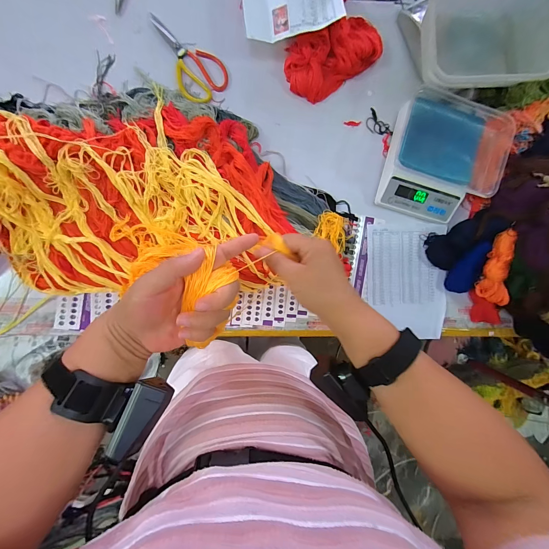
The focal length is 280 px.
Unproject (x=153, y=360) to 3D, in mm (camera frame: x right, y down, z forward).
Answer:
(-534, 379, 1225)

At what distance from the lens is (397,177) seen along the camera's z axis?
643 mm

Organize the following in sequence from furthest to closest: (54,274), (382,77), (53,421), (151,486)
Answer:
1. (382,77)
2. (54,274)
3. (151,486)
4. (53,421)

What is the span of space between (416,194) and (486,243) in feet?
0.69

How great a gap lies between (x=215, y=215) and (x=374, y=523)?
532 millimetres

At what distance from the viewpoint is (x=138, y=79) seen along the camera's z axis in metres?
0.62

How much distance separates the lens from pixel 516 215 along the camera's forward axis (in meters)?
0.64

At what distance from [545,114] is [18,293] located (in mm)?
1284

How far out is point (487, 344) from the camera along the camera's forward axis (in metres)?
1.41

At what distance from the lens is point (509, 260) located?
64.8 cm

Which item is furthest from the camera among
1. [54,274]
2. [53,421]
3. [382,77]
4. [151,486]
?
[382,77]

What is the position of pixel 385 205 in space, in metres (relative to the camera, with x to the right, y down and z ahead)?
(0.271, -0.168, 0.679)

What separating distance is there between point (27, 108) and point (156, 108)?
9.77 inches

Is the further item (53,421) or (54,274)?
(54,274)

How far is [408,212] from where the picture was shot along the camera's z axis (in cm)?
69.1

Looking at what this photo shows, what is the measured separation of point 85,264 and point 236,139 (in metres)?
0.42

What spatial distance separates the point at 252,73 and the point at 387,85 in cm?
33.1

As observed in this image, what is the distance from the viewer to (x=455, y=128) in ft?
1.99

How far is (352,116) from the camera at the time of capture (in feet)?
2.21

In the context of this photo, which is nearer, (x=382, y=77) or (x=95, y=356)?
(x=95, y=356)

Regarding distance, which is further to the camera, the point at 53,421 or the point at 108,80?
the point at 108,80

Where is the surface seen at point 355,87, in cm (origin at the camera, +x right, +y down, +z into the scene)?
(19.6, -45.2, 67.2)

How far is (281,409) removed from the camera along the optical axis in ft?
1.01
